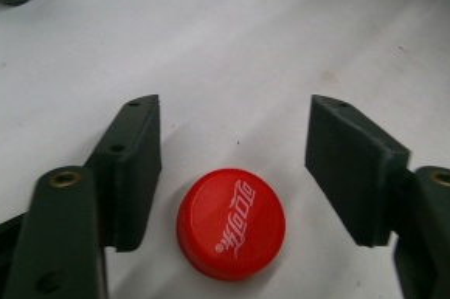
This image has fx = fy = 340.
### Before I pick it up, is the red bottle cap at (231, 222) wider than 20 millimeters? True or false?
true

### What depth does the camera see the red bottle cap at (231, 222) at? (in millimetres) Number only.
94

